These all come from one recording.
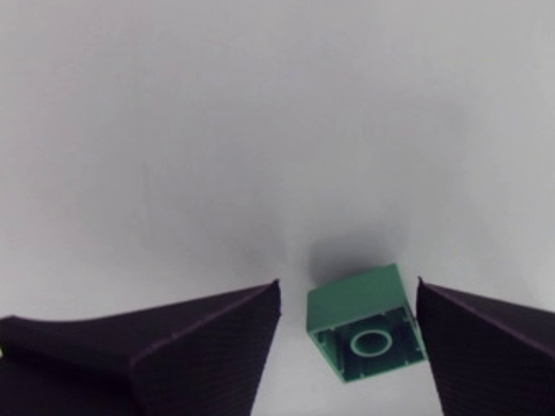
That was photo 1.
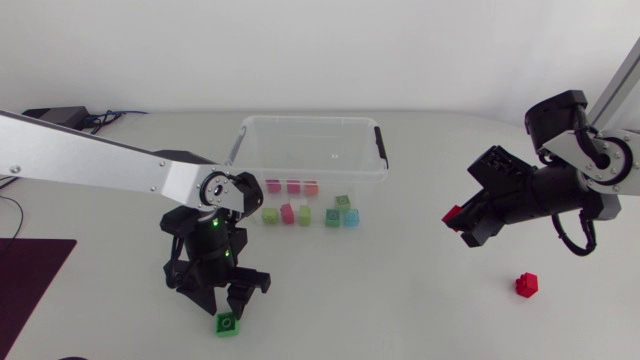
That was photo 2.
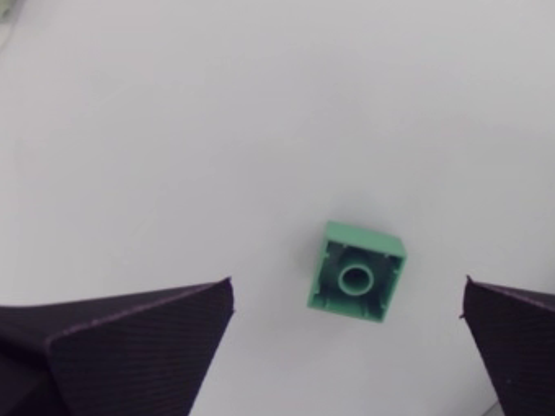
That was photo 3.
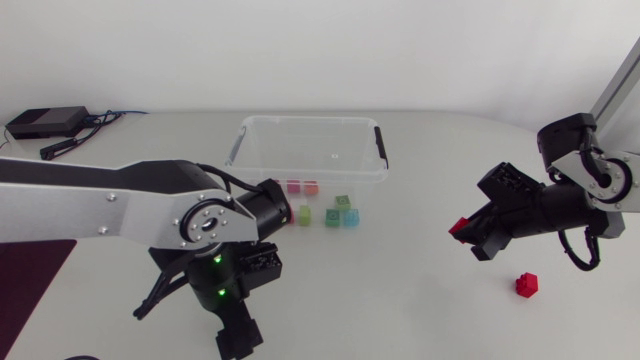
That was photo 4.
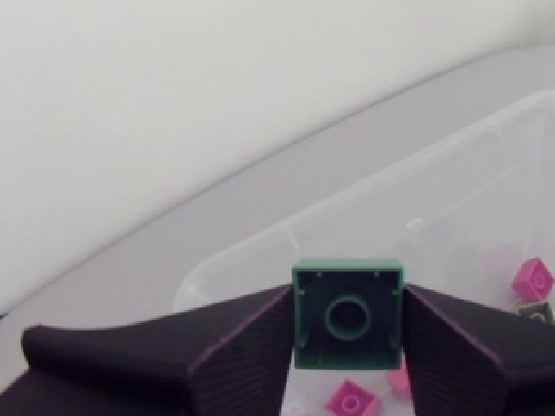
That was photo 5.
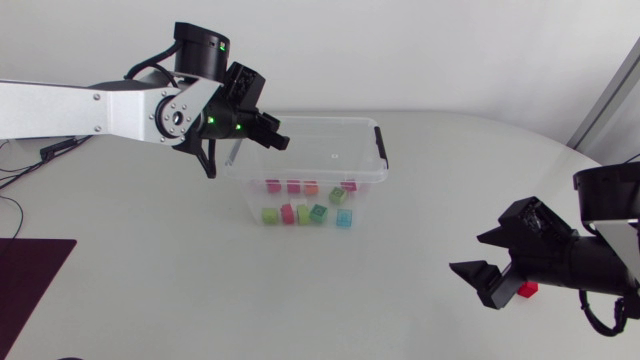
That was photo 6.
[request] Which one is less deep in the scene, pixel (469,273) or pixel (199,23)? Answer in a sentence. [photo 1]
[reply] Pixel (199,23) is the nearer one.
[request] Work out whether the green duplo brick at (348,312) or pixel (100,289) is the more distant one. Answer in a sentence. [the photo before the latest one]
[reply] That's pixel (100,289).
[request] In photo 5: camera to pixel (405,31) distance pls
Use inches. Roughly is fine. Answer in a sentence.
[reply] The camera is 22 inches from pixel (405,31).
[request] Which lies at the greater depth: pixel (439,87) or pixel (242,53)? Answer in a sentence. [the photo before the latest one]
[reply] The farther one is pixel (439,87).
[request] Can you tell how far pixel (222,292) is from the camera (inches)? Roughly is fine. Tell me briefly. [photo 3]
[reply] Roughly 4 inches from the viewpoint.
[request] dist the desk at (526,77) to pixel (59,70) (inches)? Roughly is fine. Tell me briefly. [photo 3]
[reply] Looks like 9 inches.
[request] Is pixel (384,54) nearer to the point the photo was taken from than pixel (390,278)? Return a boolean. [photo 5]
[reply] False
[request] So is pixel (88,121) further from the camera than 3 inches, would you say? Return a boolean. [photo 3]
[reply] True
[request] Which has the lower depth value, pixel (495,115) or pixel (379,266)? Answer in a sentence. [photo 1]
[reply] Pixel (495,115) is nearer.
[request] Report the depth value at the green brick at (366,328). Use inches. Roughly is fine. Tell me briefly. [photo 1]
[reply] Roughly 4 inches from the viewpoint.
